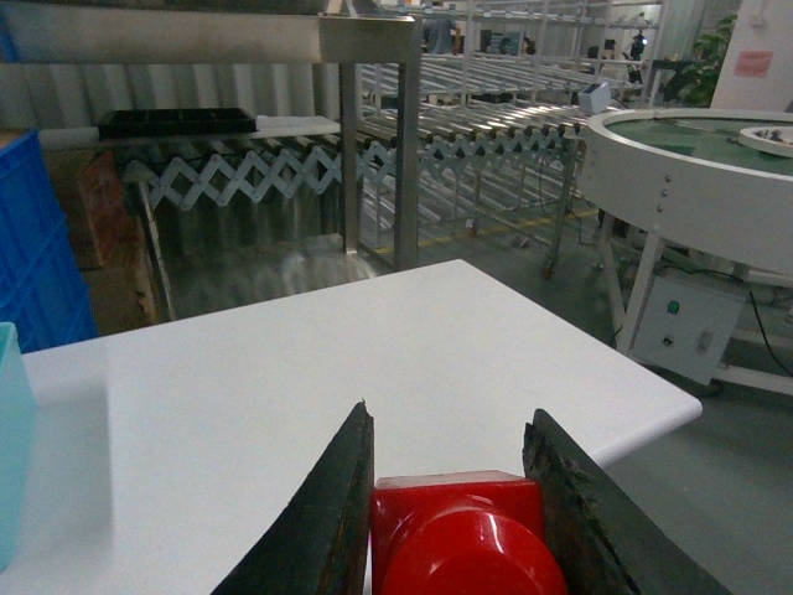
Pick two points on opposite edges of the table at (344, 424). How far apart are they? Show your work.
Real span ≈ 67.1 cm
Edge pixels: (25, 494), (630, 362)
Span in the image = √((630 − 25)² + (494 − 362)²) = 619 px
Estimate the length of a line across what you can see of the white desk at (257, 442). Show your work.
Real span ≈ 67.1 cm
Edge pixels: (25, 494), (630, 361)
Span in the image = √((630 − 25)² + (494 − 361)²) = 619 px
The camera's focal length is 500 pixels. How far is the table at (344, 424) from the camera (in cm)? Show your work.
Distance = focal length × real span ÷ span in the image = 500 × 67.1 ÷ 619 = 54.2 cm
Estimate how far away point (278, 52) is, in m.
0.947
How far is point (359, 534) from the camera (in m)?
0.068
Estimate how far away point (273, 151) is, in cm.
165.1
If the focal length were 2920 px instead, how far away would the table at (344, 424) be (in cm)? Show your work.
Distance = focal length × real span ÷ span in the image = 2920 × 67.1 ÷ 619 = 316.5 cm
